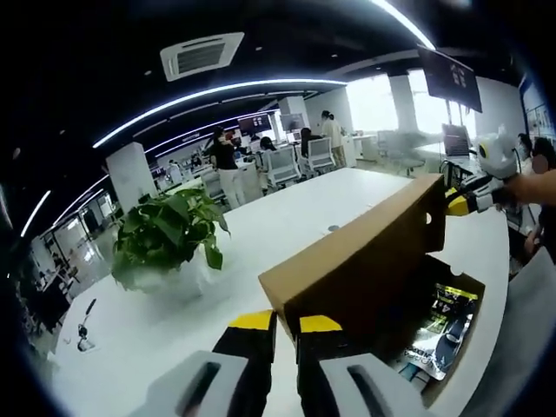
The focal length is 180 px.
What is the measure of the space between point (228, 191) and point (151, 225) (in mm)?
2539

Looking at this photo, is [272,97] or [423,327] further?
[272,97]

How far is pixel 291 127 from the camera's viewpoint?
11.018 ft

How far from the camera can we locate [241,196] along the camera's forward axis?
9.232 ft

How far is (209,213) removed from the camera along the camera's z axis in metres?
0.444

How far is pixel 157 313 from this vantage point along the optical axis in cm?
40.5

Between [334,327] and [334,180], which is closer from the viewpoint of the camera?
[334,327]

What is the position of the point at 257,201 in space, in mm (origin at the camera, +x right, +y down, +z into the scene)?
(-169, -149, 1036)

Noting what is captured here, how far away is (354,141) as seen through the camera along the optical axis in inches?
157.86

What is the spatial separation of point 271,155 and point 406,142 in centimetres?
335.3

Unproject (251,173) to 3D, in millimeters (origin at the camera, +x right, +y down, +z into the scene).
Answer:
(-591, -895, 2924)

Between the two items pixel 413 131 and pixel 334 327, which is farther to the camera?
pixel 413 131

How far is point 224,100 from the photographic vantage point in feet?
12.869

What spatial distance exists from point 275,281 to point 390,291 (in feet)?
0.711

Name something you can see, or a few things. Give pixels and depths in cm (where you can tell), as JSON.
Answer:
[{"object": "white table", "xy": [287, 217], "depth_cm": 76.5}, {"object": "leafy potted plant", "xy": [165, 235], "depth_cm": 31.0}, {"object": "brown cardboard shoe box", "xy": [460, 360]}]

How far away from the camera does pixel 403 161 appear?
2360 mm

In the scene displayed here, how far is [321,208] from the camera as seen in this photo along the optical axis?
2.514ft

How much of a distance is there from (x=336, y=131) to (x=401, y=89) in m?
2.511
